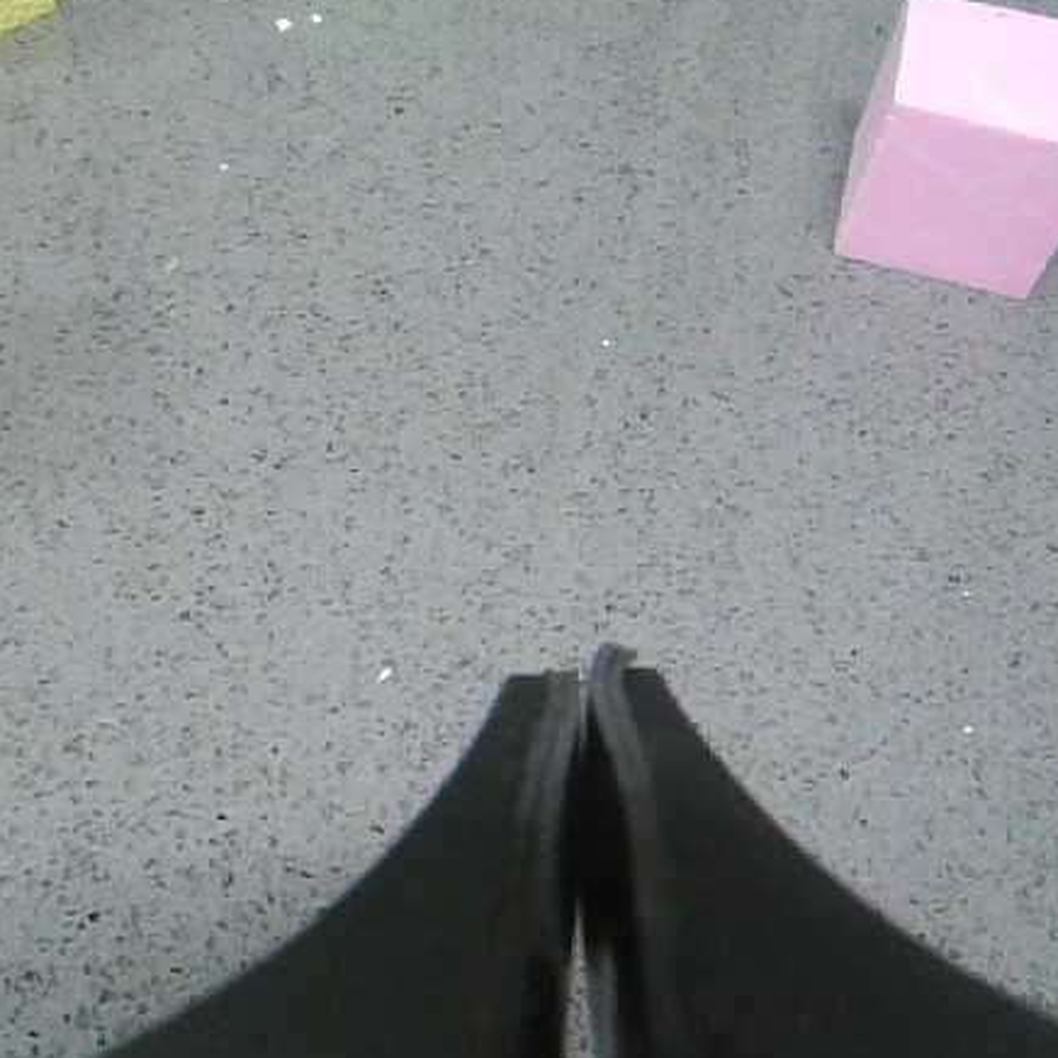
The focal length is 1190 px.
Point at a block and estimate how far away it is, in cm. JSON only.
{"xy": [981, 152], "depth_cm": 34.0}
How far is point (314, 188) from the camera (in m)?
0.375
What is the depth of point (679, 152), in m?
0.404
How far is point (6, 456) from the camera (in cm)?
30.8
